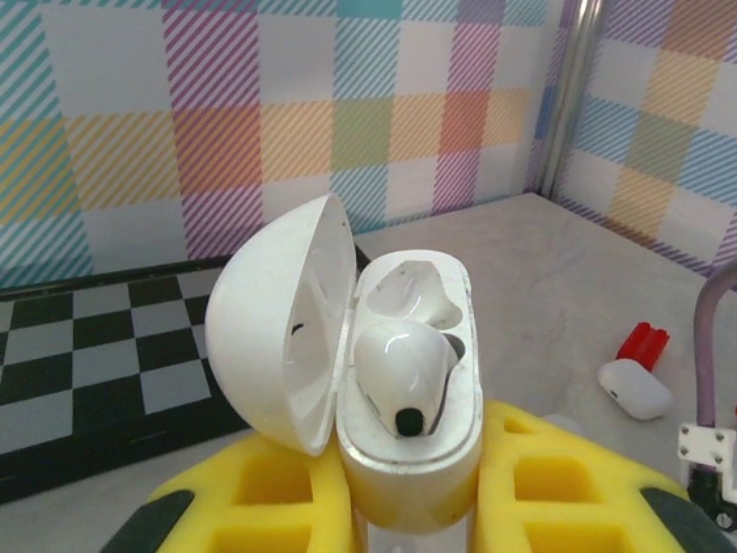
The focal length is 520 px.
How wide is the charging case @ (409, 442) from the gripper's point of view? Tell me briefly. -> Approximately 4.2 cm.
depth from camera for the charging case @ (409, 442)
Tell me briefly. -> The charging case @ (409, 442) sits about 6.4 cm away.
